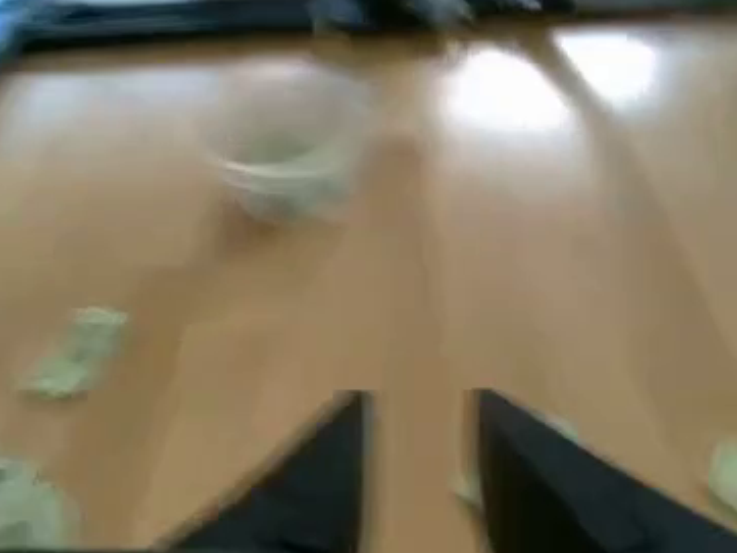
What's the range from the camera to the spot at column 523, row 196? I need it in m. Estimated at 0.442 m.
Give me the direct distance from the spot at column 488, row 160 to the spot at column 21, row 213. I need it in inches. Somewhere around 13.0 in.
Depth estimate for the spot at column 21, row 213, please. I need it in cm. The camera is 45.5 cm from the spot at column 21, row 213.
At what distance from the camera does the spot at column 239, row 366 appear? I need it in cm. The camera is 34.5 cm from the spot at column 239, row 366.
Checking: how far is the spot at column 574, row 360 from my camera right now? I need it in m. It's roughly 0.339 m from the lens.
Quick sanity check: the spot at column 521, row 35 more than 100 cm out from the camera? No
